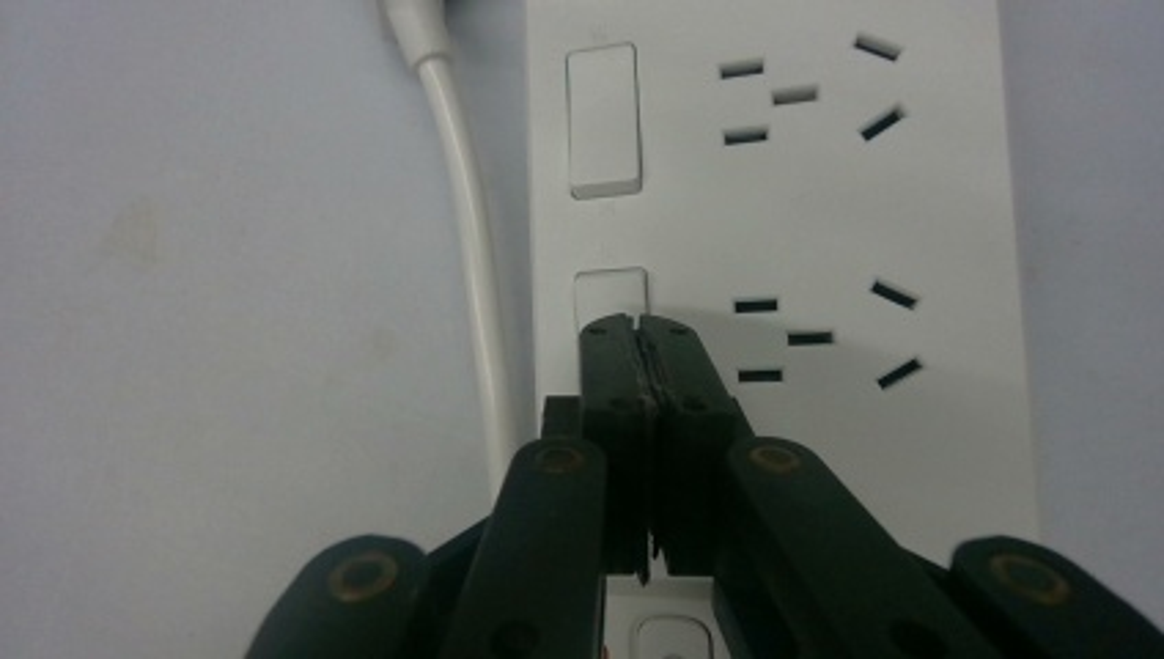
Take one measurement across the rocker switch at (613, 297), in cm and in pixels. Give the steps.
Physical size ≈ 1.4 cm
Endpoints: (575, 301), (647, 295)
Apparent size = √((647 - 575)² + (301 - 295)²) = 72 px
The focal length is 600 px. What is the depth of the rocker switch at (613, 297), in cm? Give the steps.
Depth = focal length · physical size / apparent size = 600 · 1.4 / 72 = 11.7 cm
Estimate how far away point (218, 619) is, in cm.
16.5
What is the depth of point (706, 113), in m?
0.112
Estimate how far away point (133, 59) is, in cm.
18.0
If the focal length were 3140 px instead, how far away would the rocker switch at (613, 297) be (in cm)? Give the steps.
Depth = focal length · physical size / apparent size = 3140 · 1.4 / 72 = 61.1 cm
